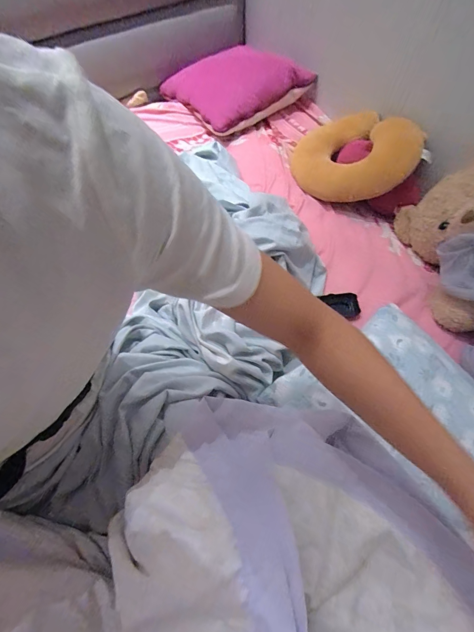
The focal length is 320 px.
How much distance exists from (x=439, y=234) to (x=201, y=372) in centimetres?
58.1

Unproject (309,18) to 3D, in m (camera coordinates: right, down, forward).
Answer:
(0.211, -0.867, 0.942)

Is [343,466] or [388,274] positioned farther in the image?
[388,274]

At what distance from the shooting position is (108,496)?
0.448 meters

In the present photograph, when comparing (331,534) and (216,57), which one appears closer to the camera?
(331,534)

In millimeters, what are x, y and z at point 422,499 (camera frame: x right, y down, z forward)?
(240, 238, 416)

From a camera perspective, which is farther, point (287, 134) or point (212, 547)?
point (287, 134)

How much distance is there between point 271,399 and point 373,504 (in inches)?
7.31

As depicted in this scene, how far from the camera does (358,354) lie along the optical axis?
0.308 m

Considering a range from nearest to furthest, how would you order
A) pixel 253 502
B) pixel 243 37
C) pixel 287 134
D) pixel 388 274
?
pixel 253 502, pixel 388 274, pixel 287 134, pixel 243 37

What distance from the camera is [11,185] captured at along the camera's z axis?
16.0cm

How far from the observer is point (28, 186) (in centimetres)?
16.4

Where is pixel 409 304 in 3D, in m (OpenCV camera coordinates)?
(0.381, -0.024, 0.713)

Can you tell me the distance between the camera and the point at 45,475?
0.436m

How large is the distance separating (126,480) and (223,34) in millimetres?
1192

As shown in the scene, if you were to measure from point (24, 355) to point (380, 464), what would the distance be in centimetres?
43.6

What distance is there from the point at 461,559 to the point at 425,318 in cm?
44.1

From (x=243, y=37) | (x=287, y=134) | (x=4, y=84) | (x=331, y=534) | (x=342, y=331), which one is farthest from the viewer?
(x=243, y=37)

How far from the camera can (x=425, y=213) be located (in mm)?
707

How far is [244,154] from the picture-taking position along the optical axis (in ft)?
3.050

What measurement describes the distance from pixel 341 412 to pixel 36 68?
47.6cm

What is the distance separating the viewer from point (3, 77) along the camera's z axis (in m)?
0.149

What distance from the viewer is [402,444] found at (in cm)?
31.1
